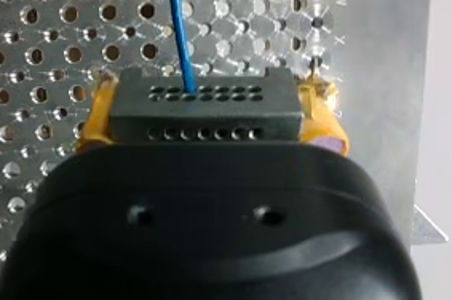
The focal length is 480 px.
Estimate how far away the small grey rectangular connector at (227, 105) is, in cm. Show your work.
Physical size ≈ 4.7 cm
Edges: (114, 105), (299, 105)
Apparent size = 299 - 114 = 185 px
Distance = focal length · physical size / apparent size = 480 · 4.7 / 185 = 12.2 cm
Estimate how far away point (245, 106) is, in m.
0.119
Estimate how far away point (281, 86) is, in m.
0.127
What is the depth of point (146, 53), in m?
0.259
